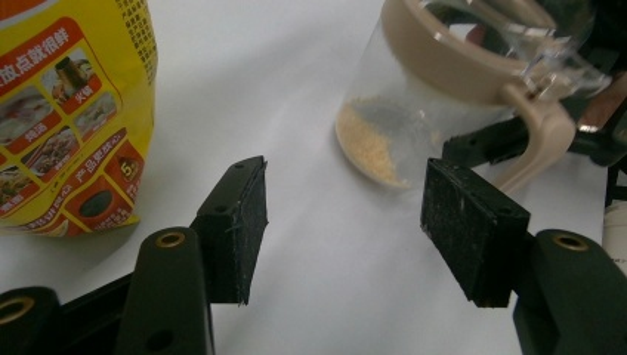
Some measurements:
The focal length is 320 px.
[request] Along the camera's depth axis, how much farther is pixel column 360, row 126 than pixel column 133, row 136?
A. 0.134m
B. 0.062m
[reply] B
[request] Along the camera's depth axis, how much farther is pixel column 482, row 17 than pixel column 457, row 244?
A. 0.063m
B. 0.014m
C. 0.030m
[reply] A
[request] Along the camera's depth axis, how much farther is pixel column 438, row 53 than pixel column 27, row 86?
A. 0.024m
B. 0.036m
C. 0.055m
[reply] C
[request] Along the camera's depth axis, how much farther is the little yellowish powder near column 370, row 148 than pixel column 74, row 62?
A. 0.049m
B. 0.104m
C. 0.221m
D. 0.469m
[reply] B
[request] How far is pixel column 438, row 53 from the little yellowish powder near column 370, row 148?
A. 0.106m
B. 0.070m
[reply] B
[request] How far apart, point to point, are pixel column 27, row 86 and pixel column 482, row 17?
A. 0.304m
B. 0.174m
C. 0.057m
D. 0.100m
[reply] B
